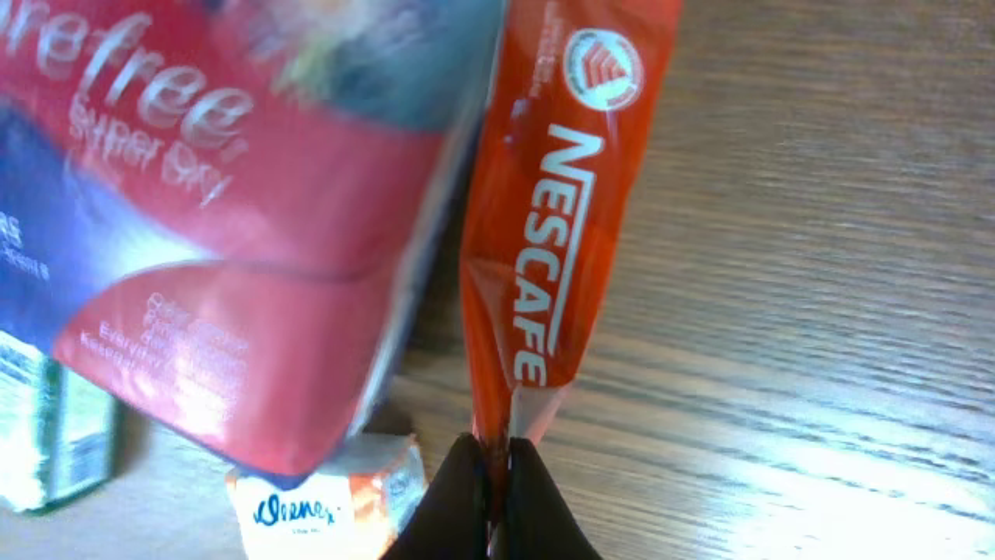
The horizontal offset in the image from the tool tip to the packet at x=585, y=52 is 0.021 m right.
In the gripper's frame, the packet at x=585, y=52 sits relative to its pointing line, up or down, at 0.070 m up.
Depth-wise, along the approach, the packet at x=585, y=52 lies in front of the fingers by 0.052 m.
